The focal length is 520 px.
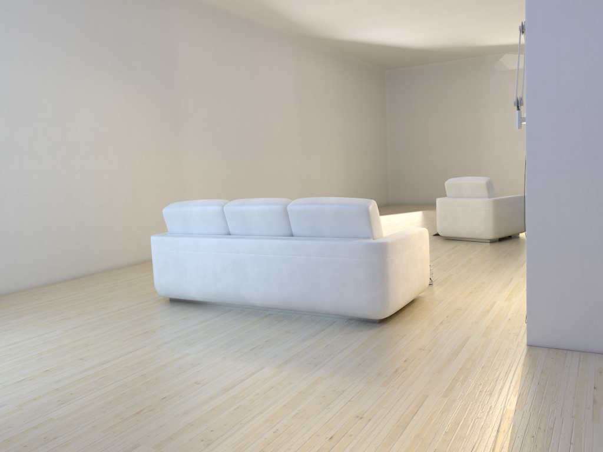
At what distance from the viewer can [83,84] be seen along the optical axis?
581cm

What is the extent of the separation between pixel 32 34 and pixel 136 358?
12.8 feet

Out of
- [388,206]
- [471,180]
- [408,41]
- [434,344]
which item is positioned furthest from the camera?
[388,206]

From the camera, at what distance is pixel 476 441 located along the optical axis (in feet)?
6.50

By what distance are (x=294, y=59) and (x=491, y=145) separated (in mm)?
5742

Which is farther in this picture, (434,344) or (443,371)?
(434,344)

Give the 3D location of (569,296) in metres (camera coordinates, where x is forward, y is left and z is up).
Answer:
(2.84, -1.46, -0.38)

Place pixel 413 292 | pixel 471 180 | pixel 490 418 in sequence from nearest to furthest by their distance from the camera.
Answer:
pixel 490 418 → pixel 413 292 → pixel 471 180

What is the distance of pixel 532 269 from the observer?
2913 mm

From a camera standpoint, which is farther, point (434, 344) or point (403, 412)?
point (434, 344)

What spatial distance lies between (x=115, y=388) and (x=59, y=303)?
88.5 inches

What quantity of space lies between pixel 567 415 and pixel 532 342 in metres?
0.85

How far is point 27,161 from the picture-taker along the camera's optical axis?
5254 mm

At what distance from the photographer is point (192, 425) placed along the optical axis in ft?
7.29

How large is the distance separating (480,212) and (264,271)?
3893 millimetres

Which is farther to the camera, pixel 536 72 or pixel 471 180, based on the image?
pixel 471 180

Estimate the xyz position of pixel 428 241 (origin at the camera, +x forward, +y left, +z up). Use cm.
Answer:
(409, -99, -12)

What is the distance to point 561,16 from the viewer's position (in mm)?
2701

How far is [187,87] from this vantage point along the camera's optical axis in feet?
23.8

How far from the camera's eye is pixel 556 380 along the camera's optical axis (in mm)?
2486

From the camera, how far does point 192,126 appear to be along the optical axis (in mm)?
7360

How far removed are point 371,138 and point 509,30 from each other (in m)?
4.01

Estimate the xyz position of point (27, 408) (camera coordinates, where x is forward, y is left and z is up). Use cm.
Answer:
(247, 129, -86)
